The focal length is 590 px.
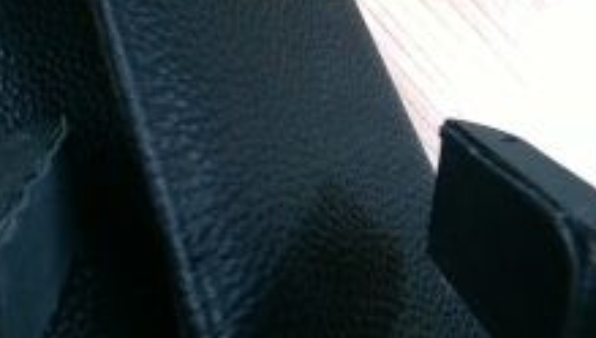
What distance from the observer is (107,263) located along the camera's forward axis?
95 mm

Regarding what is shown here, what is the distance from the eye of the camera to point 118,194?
0.323ft

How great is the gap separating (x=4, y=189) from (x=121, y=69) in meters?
0.024

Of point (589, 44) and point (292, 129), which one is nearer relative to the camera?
point (292, 129)

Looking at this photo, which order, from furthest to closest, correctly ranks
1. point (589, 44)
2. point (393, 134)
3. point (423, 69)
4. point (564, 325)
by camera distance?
point (589, 44)
point (423, 69)
point (393, 134)
point (564, 325)

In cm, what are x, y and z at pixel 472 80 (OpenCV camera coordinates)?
(5.0, -2.6, 18.2)

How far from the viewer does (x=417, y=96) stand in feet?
0.557

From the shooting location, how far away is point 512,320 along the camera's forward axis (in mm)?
82

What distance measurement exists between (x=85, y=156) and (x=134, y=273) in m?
0.021

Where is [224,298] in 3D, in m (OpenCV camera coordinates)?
(-0.010, 0.017, 0.081)

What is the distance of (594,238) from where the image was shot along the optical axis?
0.069 meters

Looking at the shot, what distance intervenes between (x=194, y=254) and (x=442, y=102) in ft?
0.369

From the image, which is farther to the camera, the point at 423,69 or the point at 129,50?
the point at 423,69

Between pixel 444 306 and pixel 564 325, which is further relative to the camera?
pixel 444 306

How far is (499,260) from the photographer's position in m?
0.084

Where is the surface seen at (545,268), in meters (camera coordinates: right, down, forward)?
(0.028, 0.011, 0.075)

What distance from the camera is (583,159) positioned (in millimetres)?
195

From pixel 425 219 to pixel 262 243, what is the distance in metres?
0.039

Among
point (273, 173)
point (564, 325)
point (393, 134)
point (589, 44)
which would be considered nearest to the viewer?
point (564, 325)

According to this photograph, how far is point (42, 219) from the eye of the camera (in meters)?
0.073

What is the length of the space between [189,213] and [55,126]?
0.026m

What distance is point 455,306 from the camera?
0.357ft
